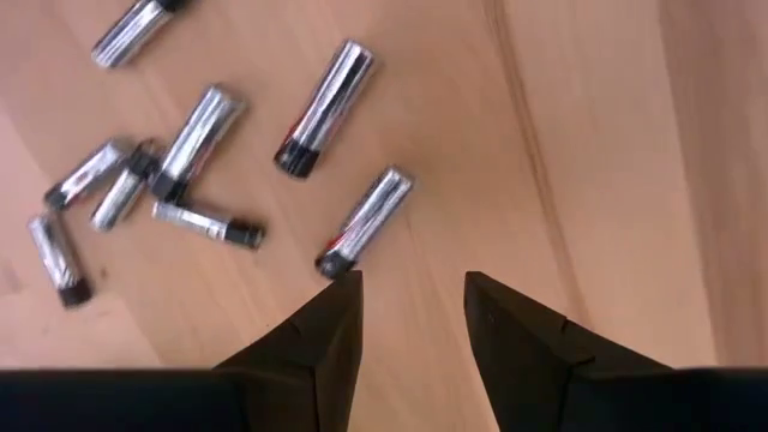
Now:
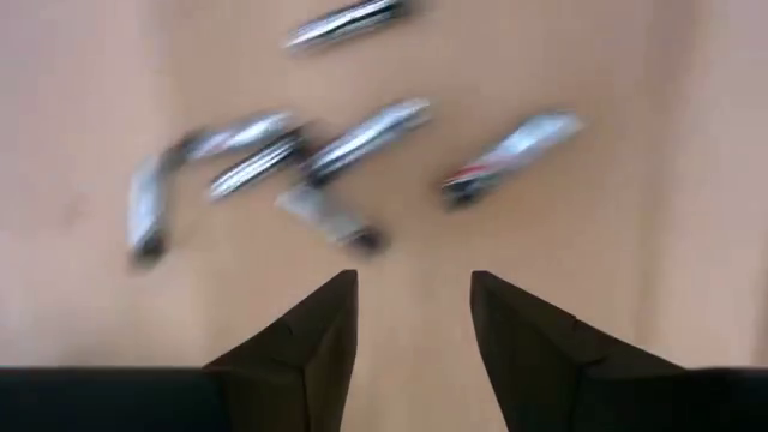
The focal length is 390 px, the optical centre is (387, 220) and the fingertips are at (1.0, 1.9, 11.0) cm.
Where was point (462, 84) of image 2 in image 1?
[266, 60]
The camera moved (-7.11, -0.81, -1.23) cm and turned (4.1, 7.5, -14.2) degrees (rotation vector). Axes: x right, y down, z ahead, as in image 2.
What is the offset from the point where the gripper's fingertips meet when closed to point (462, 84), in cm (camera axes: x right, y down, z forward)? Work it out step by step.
Same point in image 1: (266, 60)
Lens distortion: small
Without the rotation = (266, 60) rotated by (-4.1, -7.5, 14.2) degrees = (254, 54)
Parallax in x = 254 − 462 = -208 px
Pixels from centre = 254 − 387 = -133 px
Depth = (focal length × move right − pixels from centre × move ahead) ÷ parallax = (390 × (-7.11) − (-133) × (-1.23)) ÷ (-208) = (-2772.9 − 163.59) ÷ (-208) = -2936.49 ÷ (-208) = 14.1 cm
Right of the camera = (x − centre x) × depth ÷ focal length = (462 − 387) × 14.1 ÷ 390 = 2.7 cm
Down from the camera = (y − centre y) × depth ÷ focal length = (84 − 220) × 14.1 ÷ 390 = -4.9 cm
Offset = (right, down, depth) − fingertips = (2.7, -4.9, 14.1) − (1.0, 1.9, 11.0) = (1.7, -6.8, 3.1) cm
Between the fingers? no
